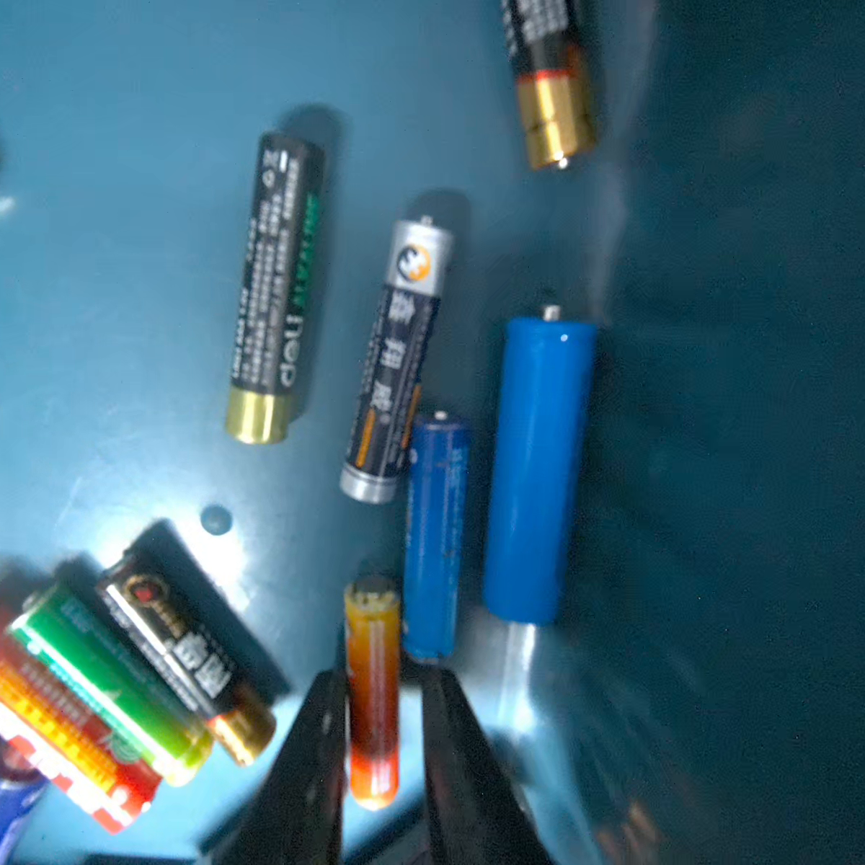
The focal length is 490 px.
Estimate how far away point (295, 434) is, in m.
0.086
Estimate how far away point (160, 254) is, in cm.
7.8
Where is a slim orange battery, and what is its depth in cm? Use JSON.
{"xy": [372, 740], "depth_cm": 8.9}
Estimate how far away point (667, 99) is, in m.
0.075
